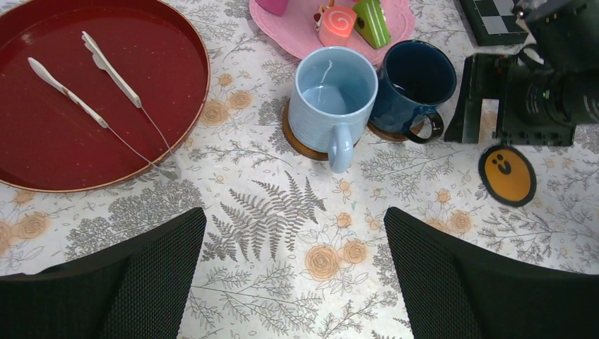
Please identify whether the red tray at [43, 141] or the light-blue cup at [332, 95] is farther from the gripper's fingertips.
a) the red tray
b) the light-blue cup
a)
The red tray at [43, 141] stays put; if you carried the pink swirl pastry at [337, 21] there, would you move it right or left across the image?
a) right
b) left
b)
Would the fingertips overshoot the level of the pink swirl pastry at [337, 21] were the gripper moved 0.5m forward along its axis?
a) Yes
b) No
a)
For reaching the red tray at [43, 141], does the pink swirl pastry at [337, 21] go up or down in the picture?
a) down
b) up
a)
